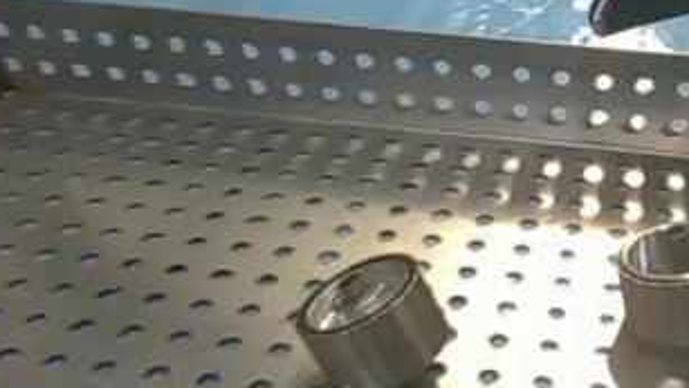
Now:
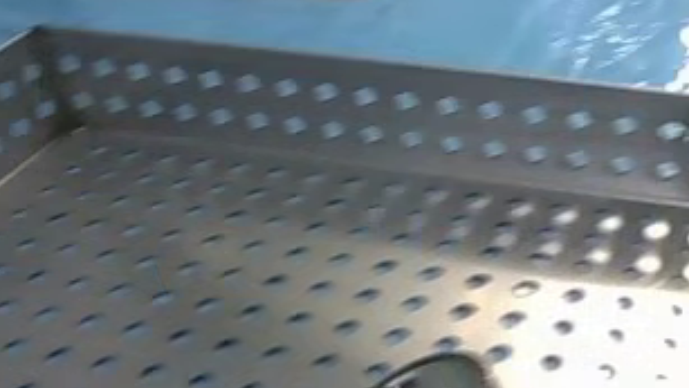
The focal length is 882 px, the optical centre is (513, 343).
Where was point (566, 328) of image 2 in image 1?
[478, 247]
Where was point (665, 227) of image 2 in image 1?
[560, 165]
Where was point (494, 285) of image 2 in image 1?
[411, 215]
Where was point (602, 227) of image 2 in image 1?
[505, 166]
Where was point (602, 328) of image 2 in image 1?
[509, 245]
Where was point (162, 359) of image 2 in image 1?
[116, 285]
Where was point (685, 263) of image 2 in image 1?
[578, 194]
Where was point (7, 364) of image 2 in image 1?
out of view
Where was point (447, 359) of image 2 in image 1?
[379, 260]
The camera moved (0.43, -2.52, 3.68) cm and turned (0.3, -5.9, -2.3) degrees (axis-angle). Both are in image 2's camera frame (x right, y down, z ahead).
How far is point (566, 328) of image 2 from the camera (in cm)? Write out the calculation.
In image 1: (478, 247)
Lens distortion: small
Corrected for the turn = (478, 247) rotated by (-0.3, 5.9, 2.3) degrees = (573, 252)
Shift in y = 252 − 328 = -76 px
Pixels from centre = 252 − 343 = -91 px
Depth = (focal length × move down − pixels from centre × move ahead) ÷ shift = (882 × (-2.52) − (-91) × 3.68) ÷ (-76) = (-2222.64 − (-334.88)) ÷ (-76) = -1887.76 ÷ (-76) = 24.8 cm
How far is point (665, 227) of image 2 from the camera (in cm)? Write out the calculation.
In image 1: (560, 165)
Lens distortion: small
Corrected for the turn = (560, 165) rotated by (-0.3, 5.9, 2.3) degrees = (659, 172)
Shift in y = 172 − 227 = -55 px
Pixels from centre = 172 − 343 = -171 px
Depth = (focal length × move down − pixels from centre × move ahead) ÷ shift = (882 × (-2.52) − (-171) × 3.68) ÷ (-55) = (-2222.64 − (-629.28)) ÷ (-55) = -1593.36 ÷ (-55) = 29.0 cm
